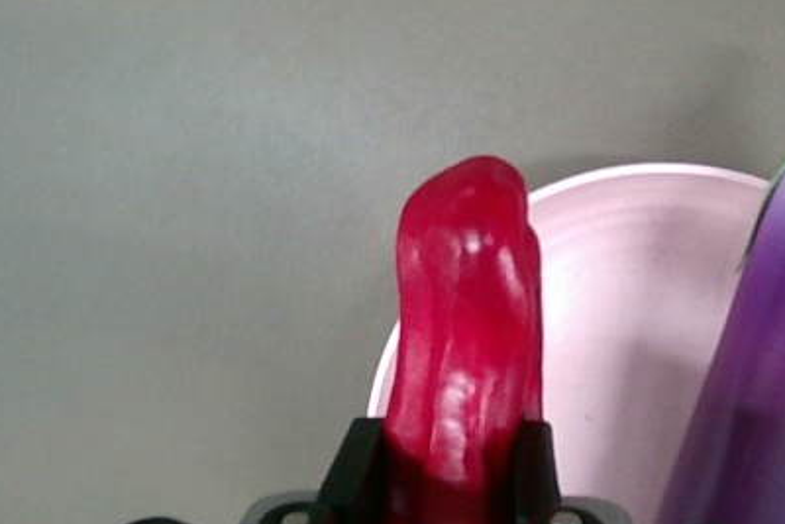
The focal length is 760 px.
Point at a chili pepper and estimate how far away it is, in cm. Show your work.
Pixel: (466, 389)
Edge pixels: (386, 408), (521, 420)
Span in pixels = √((521 - 386)² + (420 - 408)²) = 136 px
Physical span ≈ 2.6 cm
Distance = focal length × physical span / span in pixels = 760 × 2.6 / 136 = 14.5 cm
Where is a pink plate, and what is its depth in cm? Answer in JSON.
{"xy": [640, 242], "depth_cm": 26.3}
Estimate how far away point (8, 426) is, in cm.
29.8
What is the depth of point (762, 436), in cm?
21.1
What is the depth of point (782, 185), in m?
0.21
